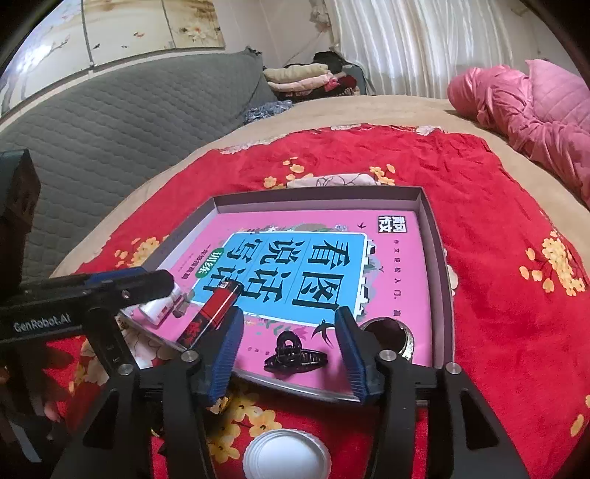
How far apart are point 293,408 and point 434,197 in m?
0.289

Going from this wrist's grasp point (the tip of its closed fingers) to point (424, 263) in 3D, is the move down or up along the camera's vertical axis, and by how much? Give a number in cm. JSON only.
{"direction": "up", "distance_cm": 2.7}

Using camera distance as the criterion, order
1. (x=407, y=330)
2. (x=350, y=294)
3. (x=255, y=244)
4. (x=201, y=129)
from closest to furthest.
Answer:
(x=407, y=330)
(x=350, y=294)
(x=255, y=244)
(x=201, y=129)

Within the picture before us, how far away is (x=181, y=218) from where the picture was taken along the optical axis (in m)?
0.365

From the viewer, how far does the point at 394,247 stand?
20.4cm

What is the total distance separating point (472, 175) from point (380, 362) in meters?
0.365

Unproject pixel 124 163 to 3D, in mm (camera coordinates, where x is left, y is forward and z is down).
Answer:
(610, 621, -325)

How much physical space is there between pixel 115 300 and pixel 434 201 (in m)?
0.336

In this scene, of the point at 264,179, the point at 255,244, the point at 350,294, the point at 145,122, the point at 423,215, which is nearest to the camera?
the point at 350,294

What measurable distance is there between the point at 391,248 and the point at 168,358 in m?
0.235

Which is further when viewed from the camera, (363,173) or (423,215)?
(363,173)

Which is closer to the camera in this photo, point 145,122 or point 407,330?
point 407,330

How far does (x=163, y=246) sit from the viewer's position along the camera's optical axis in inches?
10.42

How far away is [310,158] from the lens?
393 mm

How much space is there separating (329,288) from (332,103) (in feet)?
4.294

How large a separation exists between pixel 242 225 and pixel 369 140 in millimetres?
344

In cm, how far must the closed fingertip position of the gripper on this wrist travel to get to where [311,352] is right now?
3.2

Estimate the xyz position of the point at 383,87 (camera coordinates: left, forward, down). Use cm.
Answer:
(-104.1, 190.6, -186.6)

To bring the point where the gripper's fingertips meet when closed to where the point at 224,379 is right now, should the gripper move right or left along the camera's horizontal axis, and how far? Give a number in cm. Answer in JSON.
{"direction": "left", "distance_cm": 2.8}

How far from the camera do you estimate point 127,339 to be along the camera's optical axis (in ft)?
0.634

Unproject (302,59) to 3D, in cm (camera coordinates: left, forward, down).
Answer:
(-12.5, 184.6, -215.0)

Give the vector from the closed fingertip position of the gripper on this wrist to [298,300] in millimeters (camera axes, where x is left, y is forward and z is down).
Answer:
(-5, 56, 3)

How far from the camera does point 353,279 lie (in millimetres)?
188

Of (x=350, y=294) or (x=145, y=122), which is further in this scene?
(x=145, y=122)

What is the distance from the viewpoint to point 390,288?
0.170 meters

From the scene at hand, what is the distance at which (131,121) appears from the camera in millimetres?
610

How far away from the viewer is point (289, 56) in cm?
177.0
